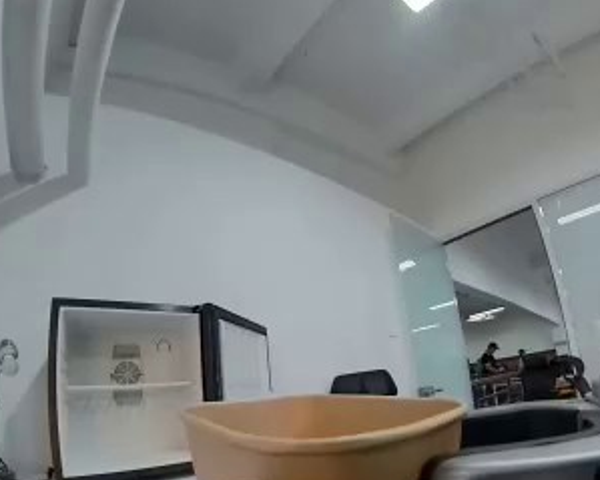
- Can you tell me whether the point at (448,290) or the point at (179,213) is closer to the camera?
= point at (179,213)
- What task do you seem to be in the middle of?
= It isn't clear from this one picture, but it may involve the tan container near my gripper or the open fridge-like cabinet.
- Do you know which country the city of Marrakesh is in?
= Marrakesh is in Morocco.
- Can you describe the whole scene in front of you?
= I'm looking up from a low angle at a room with white walls and a pale ceiling. A tan, open-topped container is close to me, and behind it a small white-lined cabinet that looks like a mini fridge stands with its door open. To the right, an open glass door leads to another area where a person in dark clothing can be seen.
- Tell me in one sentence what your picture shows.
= It shows a tan container in the foreground of a white-walled room, with an open fridge-like cabinet behind it and a glass door on the right.
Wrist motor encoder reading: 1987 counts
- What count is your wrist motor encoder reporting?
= 1987 counts
